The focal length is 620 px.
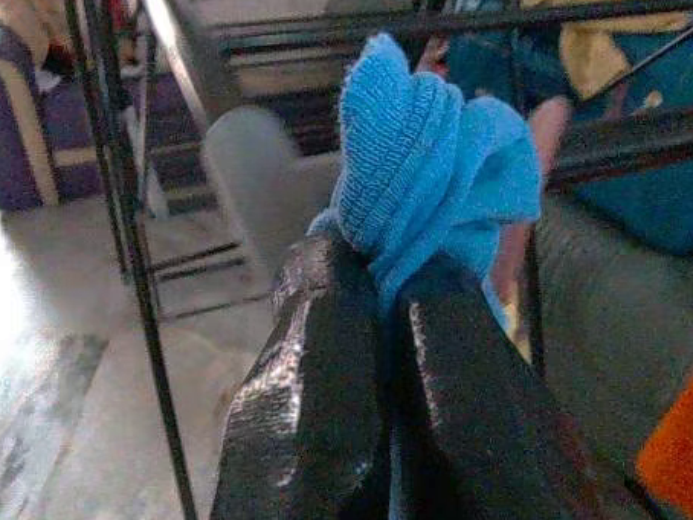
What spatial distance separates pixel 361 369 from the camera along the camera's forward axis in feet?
0.212

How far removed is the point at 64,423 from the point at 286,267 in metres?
1.102

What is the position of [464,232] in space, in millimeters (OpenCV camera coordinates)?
(16, -4, 87)

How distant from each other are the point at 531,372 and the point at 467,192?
0.095 ft

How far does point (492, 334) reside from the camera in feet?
0.229

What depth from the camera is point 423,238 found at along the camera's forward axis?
0.080m

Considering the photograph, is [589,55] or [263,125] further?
[589,55]

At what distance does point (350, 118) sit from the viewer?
3.01 inches

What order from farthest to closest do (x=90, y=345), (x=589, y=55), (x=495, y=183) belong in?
(x=90, y=345) > (x=589, y=55) > (x=495, y=183)

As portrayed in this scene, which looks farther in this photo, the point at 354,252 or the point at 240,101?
the point at 240,101

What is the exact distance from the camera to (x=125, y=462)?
38.59 inches

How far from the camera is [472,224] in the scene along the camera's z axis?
0.286 feet

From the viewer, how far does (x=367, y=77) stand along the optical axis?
7.6 centimetres

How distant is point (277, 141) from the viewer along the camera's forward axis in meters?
0.156

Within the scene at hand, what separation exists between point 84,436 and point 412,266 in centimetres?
107.6

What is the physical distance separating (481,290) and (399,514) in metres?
0.028

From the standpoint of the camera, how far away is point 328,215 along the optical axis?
89 millimetres

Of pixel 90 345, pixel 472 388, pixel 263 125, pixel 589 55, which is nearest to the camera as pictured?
pixel 472 388

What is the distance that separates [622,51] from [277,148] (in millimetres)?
792

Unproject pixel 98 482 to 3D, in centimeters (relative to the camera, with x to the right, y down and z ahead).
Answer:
(-37.8, 33.9, 95.1)

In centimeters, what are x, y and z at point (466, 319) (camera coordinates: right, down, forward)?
(1.4, 0.7, 7.1)
